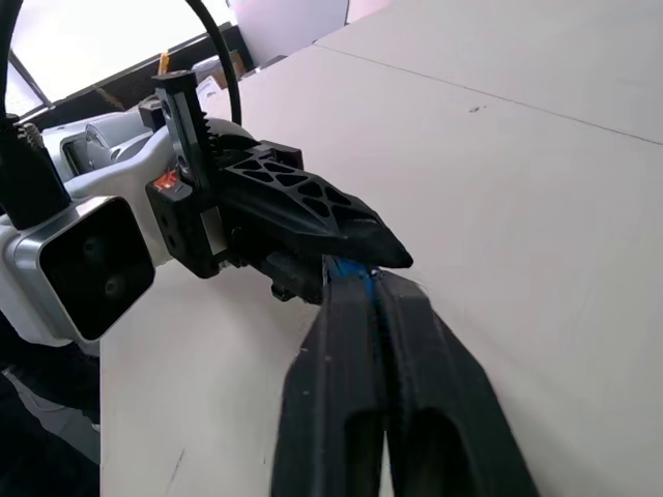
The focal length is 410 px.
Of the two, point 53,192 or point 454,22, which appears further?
point 454,22

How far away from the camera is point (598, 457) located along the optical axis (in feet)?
0.494

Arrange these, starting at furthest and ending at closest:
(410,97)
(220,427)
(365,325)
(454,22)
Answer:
(454,22) > (410,97) > (220,427) > (365,325)

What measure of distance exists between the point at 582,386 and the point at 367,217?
5.01 inches

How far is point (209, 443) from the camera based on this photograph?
20.7 centimetres

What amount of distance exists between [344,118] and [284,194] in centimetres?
33.8

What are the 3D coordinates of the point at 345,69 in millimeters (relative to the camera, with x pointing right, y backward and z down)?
(26, -559, -246)

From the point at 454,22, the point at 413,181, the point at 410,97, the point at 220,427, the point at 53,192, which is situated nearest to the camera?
the point at 53,192

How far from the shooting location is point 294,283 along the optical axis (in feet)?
0.489

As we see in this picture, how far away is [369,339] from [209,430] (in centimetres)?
17.9

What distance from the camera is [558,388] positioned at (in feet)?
0.566

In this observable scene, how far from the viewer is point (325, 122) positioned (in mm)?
449

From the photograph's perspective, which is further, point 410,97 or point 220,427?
point 410,97

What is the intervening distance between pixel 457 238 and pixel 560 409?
0.374ft

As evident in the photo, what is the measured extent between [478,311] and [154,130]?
0.594 feet

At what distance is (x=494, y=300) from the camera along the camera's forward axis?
213mm

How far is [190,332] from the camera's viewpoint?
0.874ft

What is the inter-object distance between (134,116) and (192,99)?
8.9 centimetres

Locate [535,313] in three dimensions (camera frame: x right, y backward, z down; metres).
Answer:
(0.103, -0.201, 0.032)

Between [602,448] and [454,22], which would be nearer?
[602,448]

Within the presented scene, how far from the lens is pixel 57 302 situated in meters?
0.129

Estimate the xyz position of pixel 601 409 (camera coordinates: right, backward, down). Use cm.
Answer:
(11.0, -16.2, 6.4)

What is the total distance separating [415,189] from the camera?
30.3 cm
